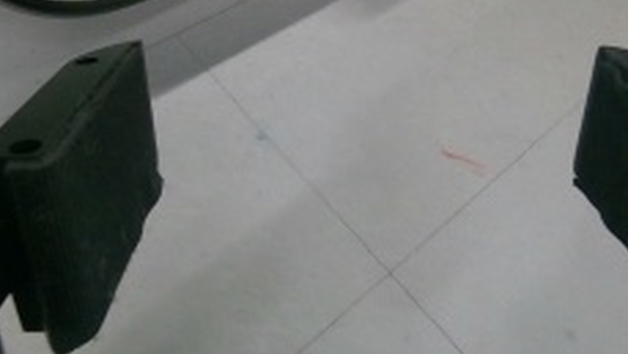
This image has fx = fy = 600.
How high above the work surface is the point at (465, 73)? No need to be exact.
0 mm

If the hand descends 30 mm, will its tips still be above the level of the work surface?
yes

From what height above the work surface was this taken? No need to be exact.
138 mm

